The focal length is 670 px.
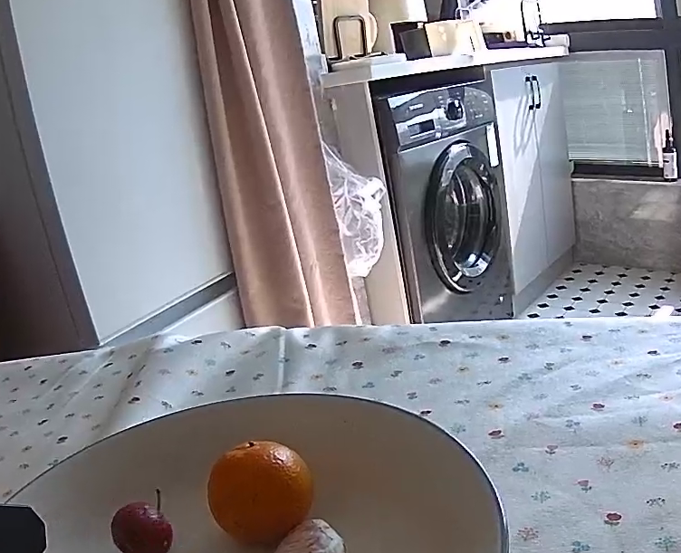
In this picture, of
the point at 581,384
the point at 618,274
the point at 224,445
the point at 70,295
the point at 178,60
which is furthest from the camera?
the point at 618,274

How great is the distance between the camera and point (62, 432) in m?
0.399

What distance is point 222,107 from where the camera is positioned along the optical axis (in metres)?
1.197

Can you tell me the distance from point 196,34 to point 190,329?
54.1 cm

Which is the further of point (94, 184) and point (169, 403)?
point (94, 184)

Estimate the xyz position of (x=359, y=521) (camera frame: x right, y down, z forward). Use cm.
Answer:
(0.7, 9.3, 24.5)

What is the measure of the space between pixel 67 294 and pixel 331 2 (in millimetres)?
1016

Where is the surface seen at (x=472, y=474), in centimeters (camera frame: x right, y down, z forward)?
(4.5, 6.7, 22.2)

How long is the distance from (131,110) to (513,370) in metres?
0.896

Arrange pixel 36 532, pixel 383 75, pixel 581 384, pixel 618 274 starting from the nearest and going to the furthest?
pixel 36 532
pixel 581 384
pixel 383 75
pixel 618 274

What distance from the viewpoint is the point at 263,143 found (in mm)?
1225

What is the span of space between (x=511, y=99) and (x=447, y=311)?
31.69 inches

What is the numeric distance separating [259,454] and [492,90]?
1994mm

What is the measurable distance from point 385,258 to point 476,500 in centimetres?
144.1

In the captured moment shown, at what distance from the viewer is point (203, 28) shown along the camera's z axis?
1162 mm

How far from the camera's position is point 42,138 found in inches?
37.07

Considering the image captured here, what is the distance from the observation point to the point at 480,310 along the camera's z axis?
2.040m

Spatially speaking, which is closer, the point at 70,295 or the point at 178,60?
the point at 70,295

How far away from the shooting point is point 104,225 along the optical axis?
3.413 feet

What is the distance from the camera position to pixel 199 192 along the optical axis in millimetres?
1202

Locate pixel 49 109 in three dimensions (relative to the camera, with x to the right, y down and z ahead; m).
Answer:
(-0.439, -0.270, 0.947)

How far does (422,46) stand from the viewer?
1913 millimetres

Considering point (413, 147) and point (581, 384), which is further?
point (413, 147)
